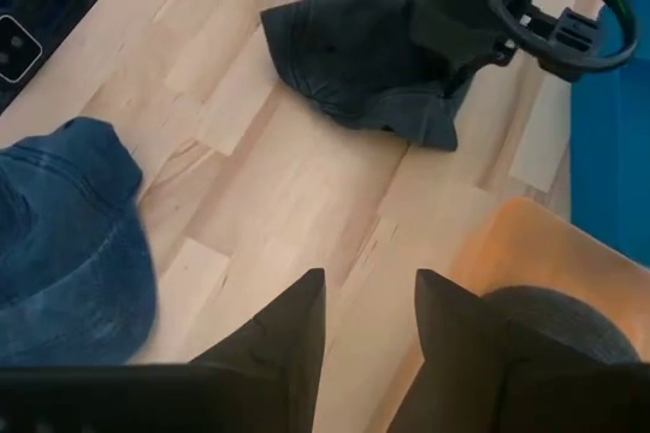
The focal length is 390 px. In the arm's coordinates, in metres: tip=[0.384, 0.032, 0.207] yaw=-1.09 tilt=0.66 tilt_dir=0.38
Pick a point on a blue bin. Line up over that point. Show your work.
Blue bin: at (649, 107)
Spot straight below the gripper: (332, 319)
Error right in the picture ≈ 0.321 m
Error up in the picture ≈ 0.209 m
Picture right, in the arm's axes = (cos(yaw), sin(yaw)) = (cos(-1.09), sin(-1.09)) = (0.462, -0.887)
Picture up, in the arm's axes = (-sin(yaw), cos(yaw)) = (0.887, 0.462)
Move = error right * picture right + error up * picture up = 0.321 * (0.462, -0.887) + 0.209 * (0.887, 0.462) = (0.334, -0.188) m
New position = tip + move = (0.384, 0.032) + (0.334, -0.188) = (0.718, -0.156) m
Distance to move = sqrt(0.334^2 + (-0.188)^2) = 0.383 m
Lined up already (within 0.02 m)? 0.383 >= 0.02, so no
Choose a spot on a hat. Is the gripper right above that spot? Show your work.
Hat: at (377, 82)
Spot straight below the gripper: (332, 319)
Error right in the picture ≈ 0.035 m
Error up in the picture ≈ 0.196 m
Picture right, in the arm's axes = (cos(yaw), sin(yaw)) = (cos(-1.09), sin(-1.09)) = (0.462, -0.887)
Picture up, in the arm's axes = (-sin(yaw), cos(yaw)) = (0.887, 0.462)
Move = error right * picture right + error up * picture up = 0.035 * (0.462, -0.887) + 0.196 * (0.887, 0.462) = (0.190, 0.060) m
New position = tip + move = (0.384, 0.032) + (0.190, 0.060) = (0.574, 0.092) m
Distance to move = sqrt(0.190^2 + 0.060^2) = 0.199 m
Lined up (within 0.02 m)? 0.199 >= 0.02, so no
